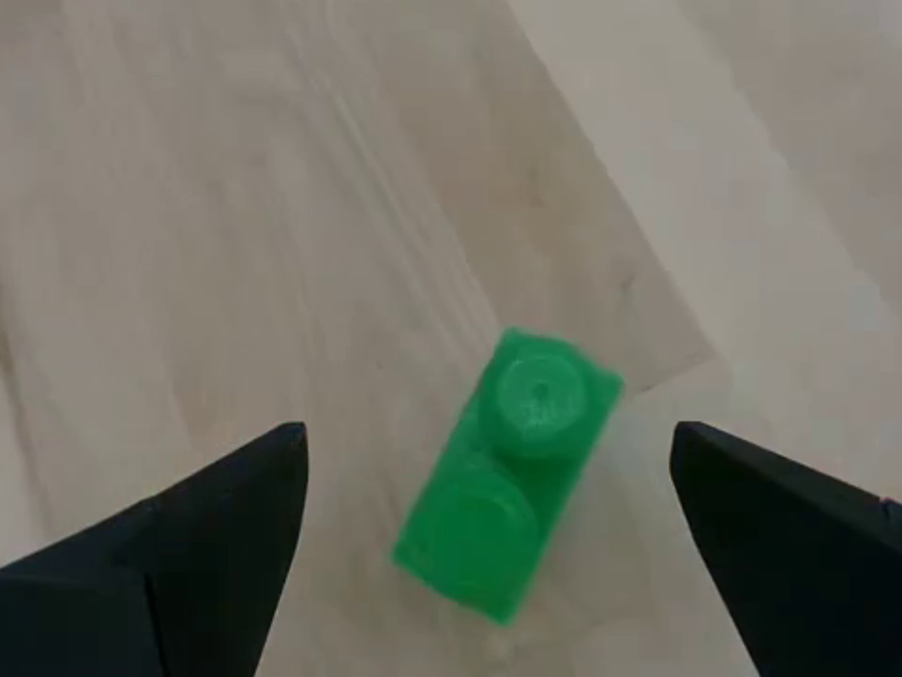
The width of the small green block is 0.03 m.
From one end to the other, the small green block is roughly 0.06 m.
Along the camera's viewing axis, the small green block is 0.13 m out.
